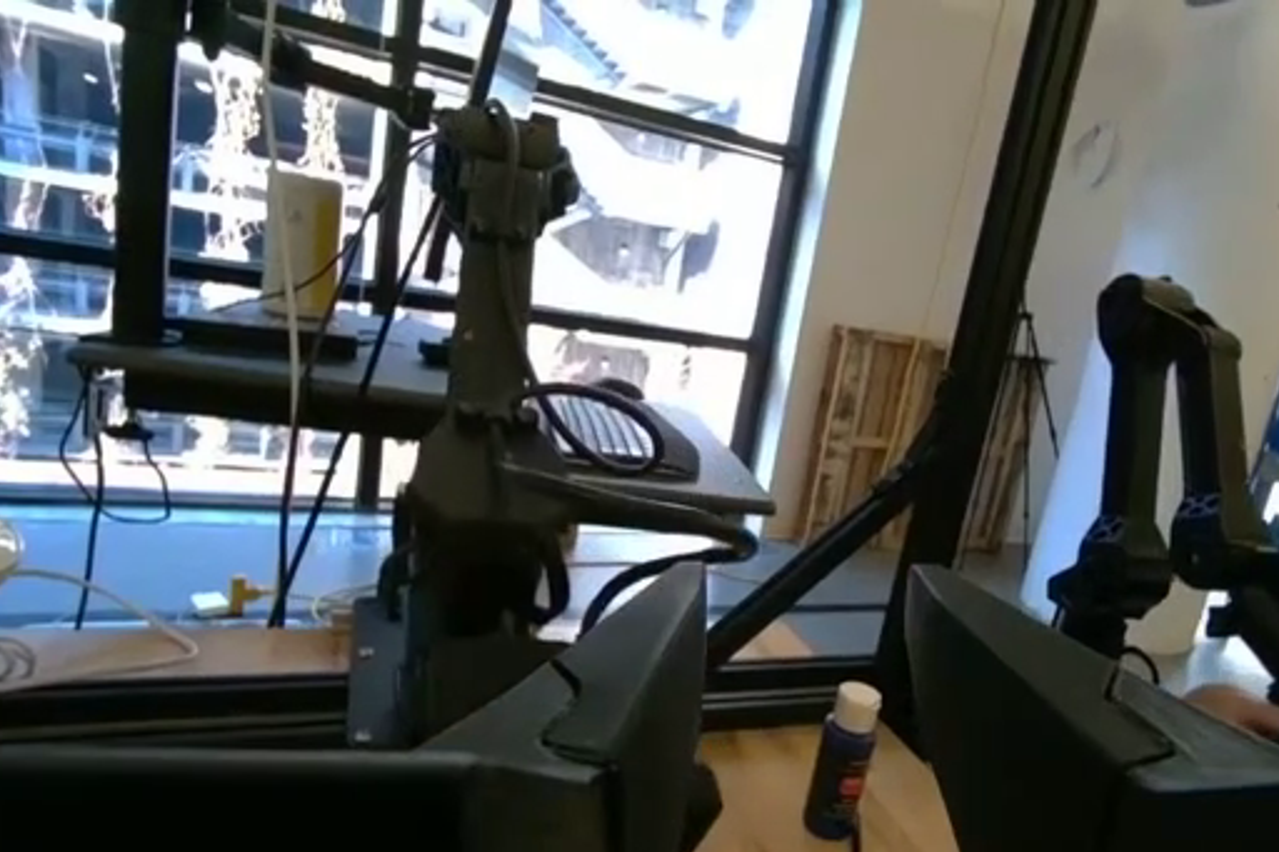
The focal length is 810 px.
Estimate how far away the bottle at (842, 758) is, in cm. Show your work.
Physical size ≈ 10.5 cm
Edge pixels: (825, 838), (860, 682)
Size in the image = √((860 − 825)² + (838 − 682)²) = 160 px
Distance = focal length × physical size ÷ size in the image = 810 × 10.5 ÷ 160 = 53.2 cm
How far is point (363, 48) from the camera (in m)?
2.828
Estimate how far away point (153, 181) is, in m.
0.847
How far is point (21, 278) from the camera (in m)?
2.707
